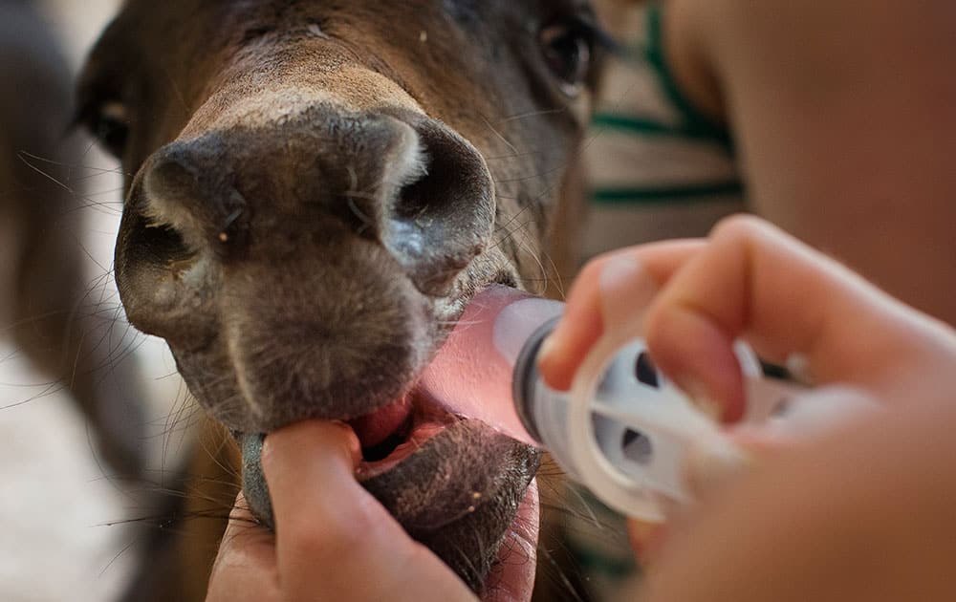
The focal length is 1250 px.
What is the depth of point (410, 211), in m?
0.422
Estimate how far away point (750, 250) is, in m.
0.349
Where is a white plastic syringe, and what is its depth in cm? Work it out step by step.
Pixel: (599, 404)
Endpoints: (442, 350), (731, 453)
Span in pixels = sqrt((731 - 442)**2 + (453 - 350)**2) = 307 px
Real span ~ 9.0 cm
Distance = focal length * real span / span in pixels = 1250 * 9.0 / 307 = 36.6 cm
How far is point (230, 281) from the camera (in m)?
0.395
